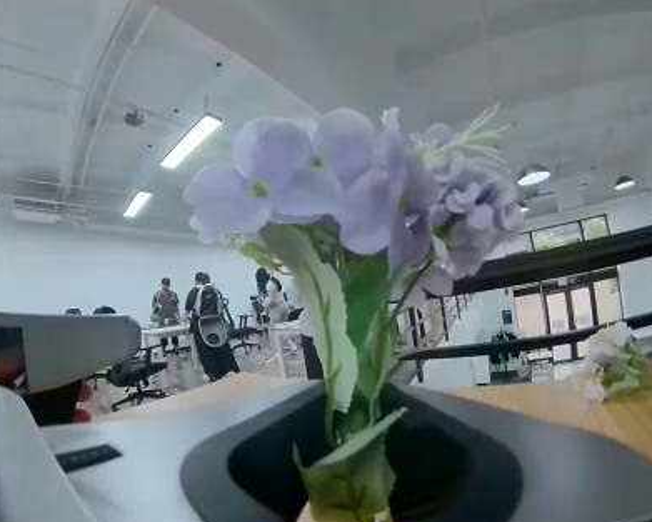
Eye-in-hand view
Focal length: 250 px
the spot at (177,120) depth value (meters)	3.185
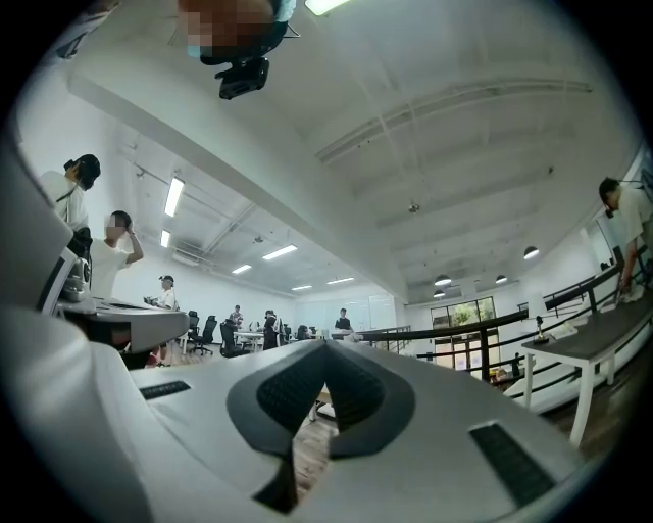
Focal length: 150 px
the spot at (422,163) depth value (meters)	2.257
